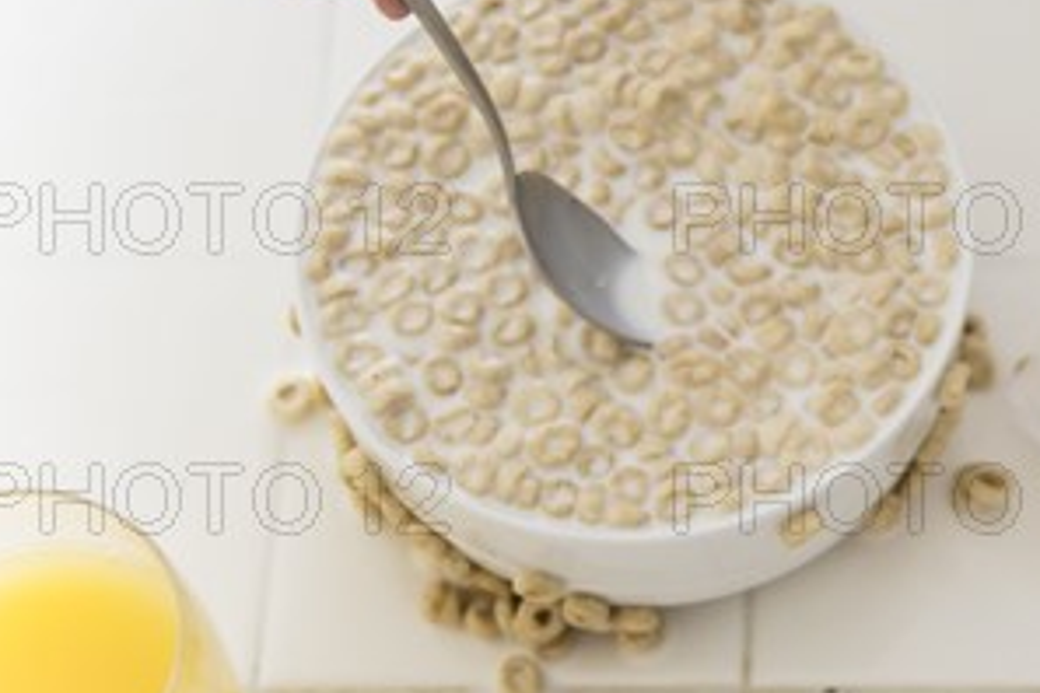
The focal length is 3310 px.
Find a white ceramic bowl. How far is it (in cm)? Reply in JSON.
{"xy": [649, 547], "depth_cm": 77.8}
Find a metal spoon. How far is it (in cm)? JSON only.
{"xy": [534, 194], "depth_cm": 81.1}
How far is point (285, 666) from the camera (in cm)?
81.4
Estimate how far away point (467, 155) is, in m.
0.826
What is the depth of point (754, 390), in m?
0.801
